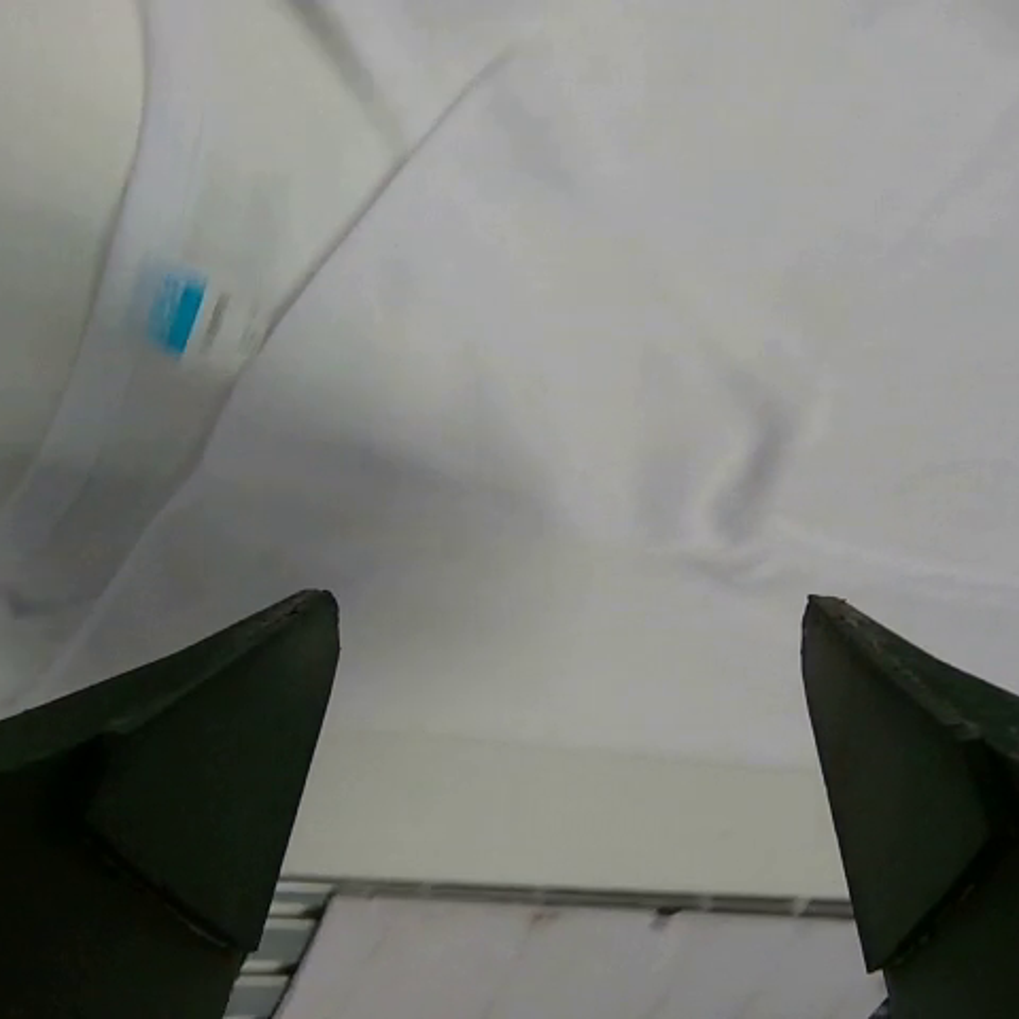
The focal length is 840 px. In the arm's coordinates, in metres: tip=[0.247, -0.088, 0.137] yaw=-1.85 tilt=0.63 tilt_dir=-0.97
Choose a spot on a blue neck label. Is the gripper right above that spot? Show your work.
Blue neck label: pixel (183, 315)
Spot straight below the gripper: (416, 432)
Offset right in the image ≈ -0.057 m
Offset up in the image ≈ 0.038 m
Image right, in the arm's axes = (cos(yaw), sin(yaw)) = (cos(-1.85), sin(-1.85)) = (-0.276, -0.961)
Image up, in the arm's axes = (-sin(yaw), cos(yaw)) = (0.961, -0.276)
Move = offset right · image right + offset up · image up = -0.057 · (-0.276, -0.961) + 0.038 · (0.961, -0.276) = (0.052, 0.044) m
New position = tip + move = (0.247, -0.088) + (0.052, 0.044) = (0.299, -0.044) m
Distance to move = √(0.052² + 0.044²) = 0.068 m
Lined up (within 0.02 m)? 0.068 ≥ 0.02, so no
